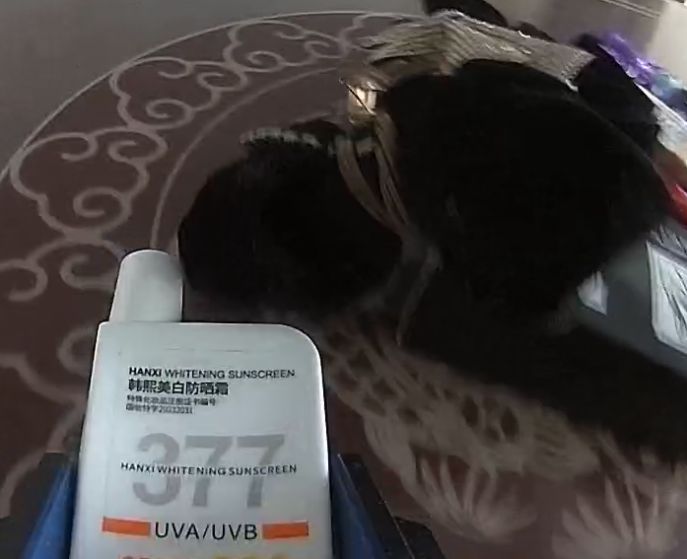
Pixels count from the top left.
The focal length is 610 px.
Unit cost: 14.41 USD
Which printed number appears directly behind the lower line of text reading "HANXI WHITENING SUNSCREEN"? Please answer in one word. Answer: 377
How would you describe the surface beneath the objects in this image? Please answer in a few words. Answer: A brown surface with pale swirling patterns
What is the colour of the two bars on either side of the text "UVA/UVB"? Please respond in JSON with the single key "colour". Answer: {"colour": "orange"}
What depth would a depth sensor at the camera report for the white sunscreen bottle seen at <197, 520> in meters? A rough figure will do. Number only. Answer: 0.10
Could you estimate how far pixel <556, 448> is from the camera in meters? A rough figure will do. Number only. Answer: 0.15
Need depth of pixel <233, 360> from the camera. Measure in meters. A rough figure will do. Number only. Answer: 0.12
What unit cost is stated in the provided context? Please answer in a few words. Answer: 14.41 USD
